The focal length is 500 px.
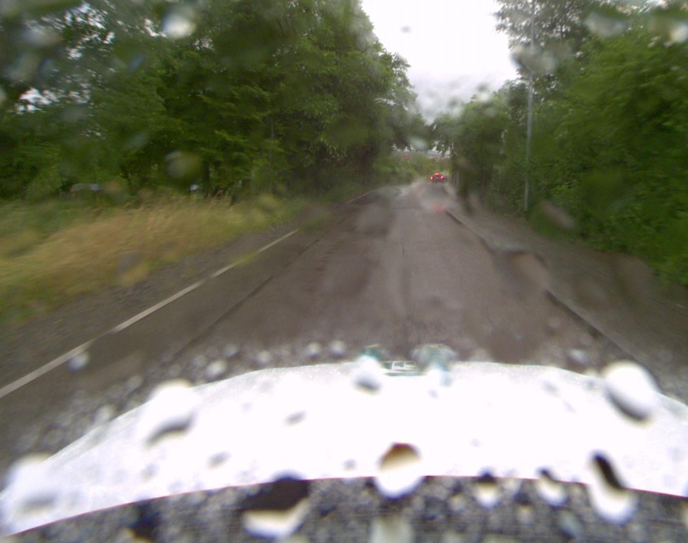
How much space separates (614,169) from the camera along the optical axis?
7.82 m

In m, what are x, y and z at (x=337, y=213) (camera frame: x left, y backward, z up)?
(0.17, -19.51, 2.23)

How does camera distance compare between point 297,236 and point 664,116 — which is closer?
point 664,116

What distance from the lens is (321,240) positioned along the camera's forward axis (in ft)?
38.2

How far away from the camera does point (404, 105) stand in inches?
1513

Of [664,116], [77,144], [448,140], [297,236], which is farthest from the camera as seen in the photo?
[448,140]

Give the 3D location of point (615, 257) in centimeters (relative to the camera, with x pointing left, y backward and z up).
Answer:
(-433, -767, 20)

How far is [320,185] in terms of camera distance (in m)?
24.1

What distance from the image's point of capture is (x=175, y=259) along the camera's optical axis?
360 inches

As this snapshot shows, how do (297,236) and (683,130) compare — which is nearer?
(683,130)

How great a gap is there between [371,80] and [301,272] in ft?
41.0

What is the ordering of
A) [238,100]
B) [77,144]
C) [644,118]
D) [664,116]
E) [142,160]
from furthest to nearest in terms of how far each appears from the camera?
1. [142,160]
2. [238,100]
3. [77,144]
4. [644,118]
5. [664,116]

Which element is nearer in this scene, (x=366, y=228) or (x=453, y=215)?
(x=366, y=228)

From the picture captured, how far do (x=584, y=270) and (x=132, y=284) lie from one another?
253 inches

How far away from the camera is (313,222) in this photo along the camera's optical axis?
16.2m

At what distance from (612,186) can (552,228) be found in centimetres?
349

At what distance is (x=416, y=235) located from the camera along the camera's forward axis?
41.5 feet

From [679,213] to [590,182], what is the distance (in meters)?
3.14

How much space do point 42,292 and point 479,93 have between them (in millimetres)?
48206

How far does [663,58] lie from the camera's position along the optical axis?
5.71 meters

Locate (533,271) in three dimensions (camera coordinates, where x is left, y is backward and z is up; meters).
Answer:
(-2.76, -7.16, 0.00)

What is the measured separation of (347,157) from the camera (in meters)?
25.8

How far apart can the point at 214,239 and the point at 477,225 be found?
710cm
